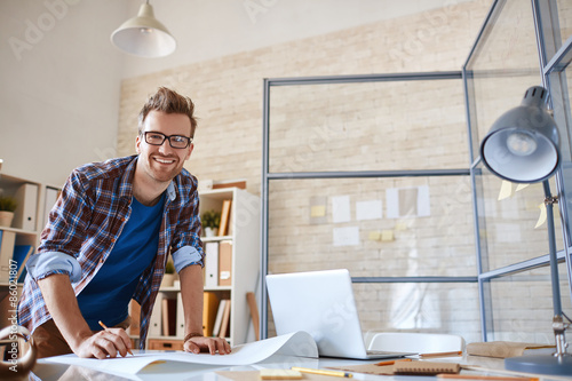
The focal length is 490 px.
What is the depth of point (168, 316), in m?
3.869
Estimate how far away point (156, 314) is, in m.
3.893
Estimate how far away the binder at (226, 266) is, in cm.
376.4
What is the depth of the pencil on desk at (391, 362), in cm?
94.6
